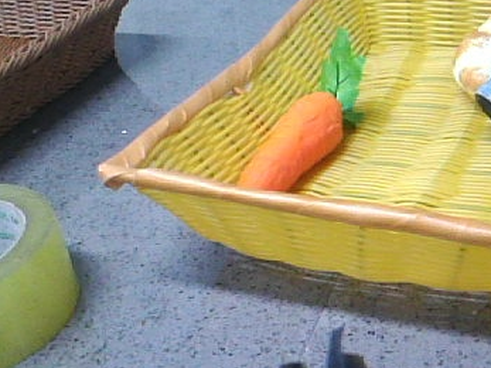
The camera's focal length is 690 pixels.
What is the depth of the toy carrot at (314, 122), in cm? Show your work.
Physical span ~ 4.2 cm
Edges: (290, 106), (341, 141)
Span in the image = sqrt((341 - 290)**2 + (141 - 106)**2) = 62 px
Distance = focal length * physical span / span in the image = 690 * 4.2 / 62 = 46.7 cm
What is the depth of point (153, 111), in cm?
57.5
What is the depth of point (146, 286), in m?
0.391
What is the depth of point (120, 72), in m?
0.649
